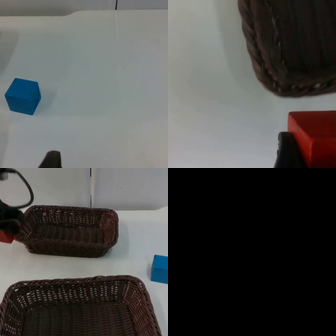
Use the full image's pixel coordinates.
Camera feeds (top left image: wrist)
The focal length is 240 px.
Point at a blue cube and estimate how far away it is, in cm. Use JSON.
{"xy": [23, 96], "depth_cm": 44.9}
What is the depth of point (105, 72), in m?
0.55
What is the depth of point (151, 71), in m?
0.55
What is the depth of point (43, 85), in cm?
53.2
